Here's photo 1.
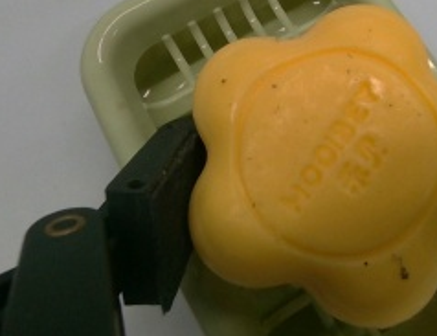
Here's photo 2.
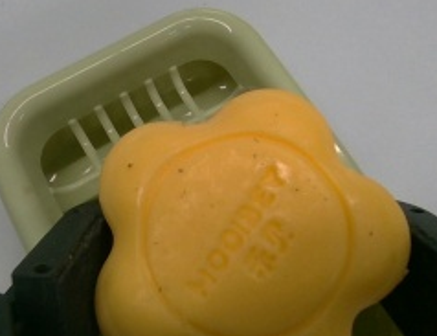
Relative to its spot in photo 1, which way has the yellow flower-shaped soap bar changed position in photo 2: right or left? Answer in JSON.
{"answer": "left"}
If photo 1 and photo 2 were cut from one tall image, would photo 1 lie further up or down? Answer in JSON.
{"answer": "down"}
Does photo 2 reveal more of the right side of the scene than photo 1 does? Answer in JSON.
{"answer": "yes"}
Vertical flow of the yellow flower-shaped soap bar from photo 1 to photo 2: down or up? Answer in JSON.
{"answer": "down"}
